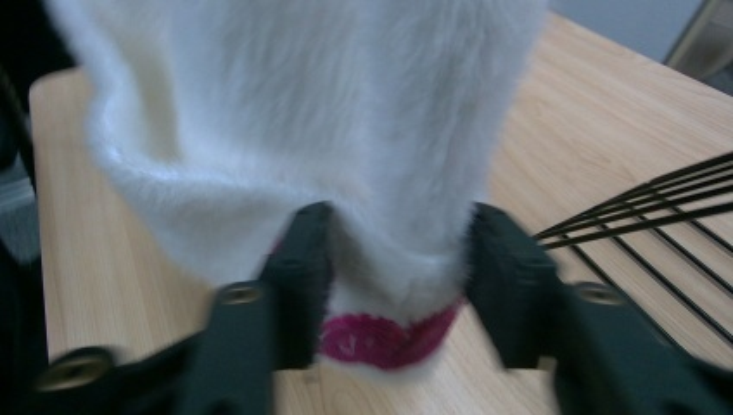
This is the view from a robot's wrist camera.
the white cloth at x=301, y=113 depth from viewpoint: 0.122 m
nearer to lens (the point at x=246, y=28 / the point at x=146, y=287): the point at x=246, y=28
deeper object, the point at x=706, y=229 vs the point at x=367, y=293: the point at x=706, y=229
depth to the point at x=251, y=57: 0.114 m
